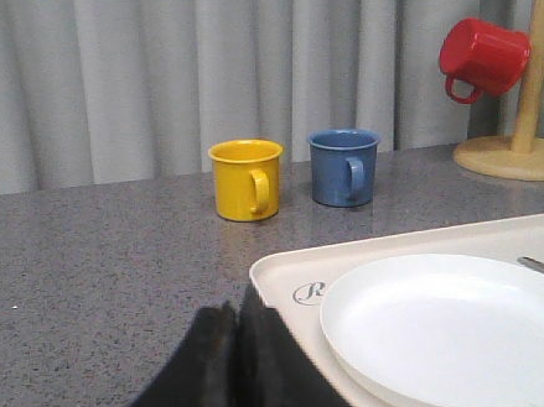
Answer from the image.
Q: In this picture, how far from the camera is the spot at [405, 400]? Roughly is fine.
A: Around 344 mm.
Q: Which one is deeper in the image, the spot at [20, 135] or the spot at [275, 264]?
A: The farther one is the spot at [20, 135].
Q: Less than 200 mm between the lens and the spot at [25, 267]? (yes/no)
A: No.
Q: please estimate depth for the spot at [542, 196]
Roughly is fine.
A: Close to 681 mm.
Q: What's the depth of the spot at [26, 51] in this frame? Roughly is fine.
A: Close to 704 mm.
